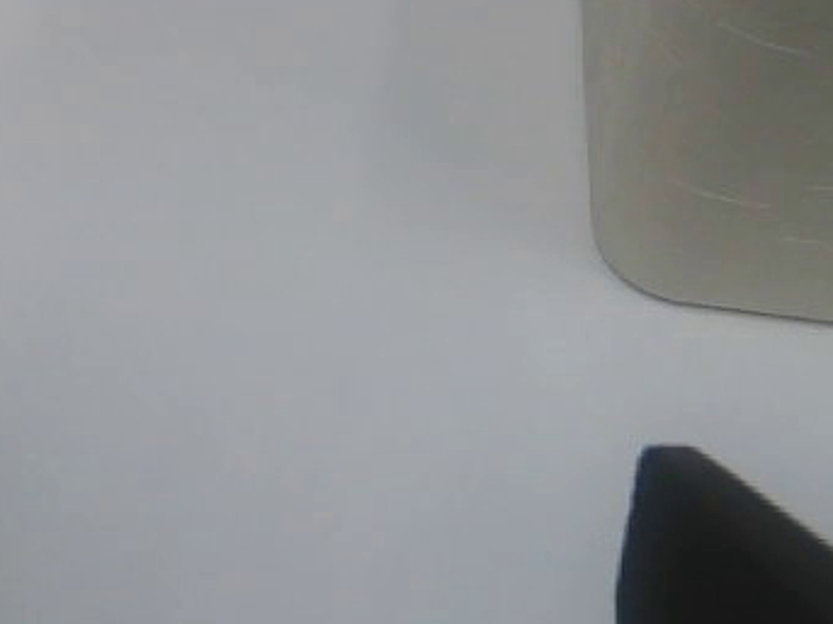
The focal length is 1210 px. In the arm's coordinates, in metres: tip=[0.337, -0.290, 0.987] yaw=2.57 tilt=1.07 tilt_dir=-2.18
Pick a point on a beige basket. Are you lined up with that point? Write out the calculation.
Beige basket: pixel (831, 47)
Where the gripper would land, going straight down: below the picture
Gap right in the picture ~ 0.159 m
Gap up in the picture ~ 0.198 m
Picture right, in the arm's axes = (cos(yaw), sin(yaw)) = (cos(2.57), sin(2.57)) = (-0.841, 0.541)
Picture up, in the arm's axes = (-sin(yaw), cos(yaw)) = (-0.541, -0.841)
Move = gap right * picture right + gap up * picture up = 0.159 * (-0.841, 0.541) + 0.198 * (-0.541, -0.841) = (-0.241, -0.080) m
New position = tip + move = (0.337, -0.290) + (-0.241, -0.080) = (0.096, -0.370) m
Distance to move = sqrt((-0.241)**2 + (-0.080)**2) = 0.254 m
Lined up (within 0.02 m)? 0.254 >= 0.02, so no
